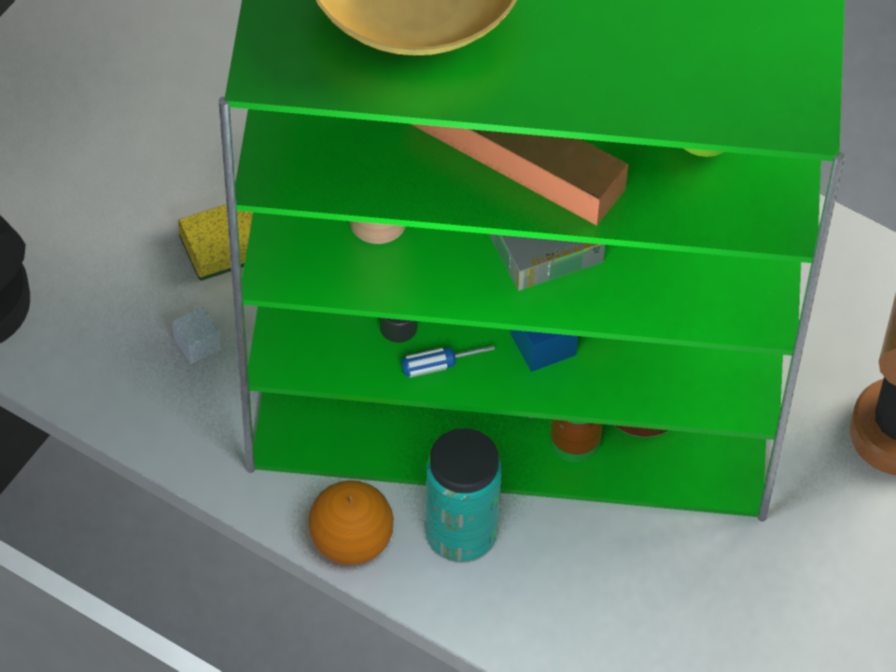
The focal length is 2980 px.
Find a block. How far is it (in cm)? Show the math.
Position in the image: (196, 335)
Endpoints: (186, 314), (206, 355)
Apparent size = √((206 - 186)² + (355 - 314)²) = 46 px
Real size ≈ 4.7 cm
Distance = focal length · real size / apparent size = 2980 · 4.7 / 46 = 304.5 cm
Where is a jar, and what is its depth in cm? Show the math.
Position in the image: (462, 495)
Endpoints: (425, 493), (498, 495)
Apparent size = √((498 - 425)² + (495 - 493)²) = 73 px
Real size ≈ 7.0 cm
Distance = focal length · real size / apparent size = 2980 · 7.0 / 73 = 285.8 cm
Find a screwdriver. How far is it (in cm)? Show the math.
Position in the image: (434, 360)
Endpoints: (402, 367), (493, 347)
Apparent size = √((493 - 402)² + (367 - 347)²) = 93 px
Real size ≈ 9.2 cm
Distance = focal length · real size / apparent size = 2980 · 9.2 / 93 = 294.8 cm
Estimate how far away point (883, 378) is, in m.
2.948
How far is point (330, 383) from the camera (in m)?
2.860
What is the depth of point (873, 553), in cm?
294.7
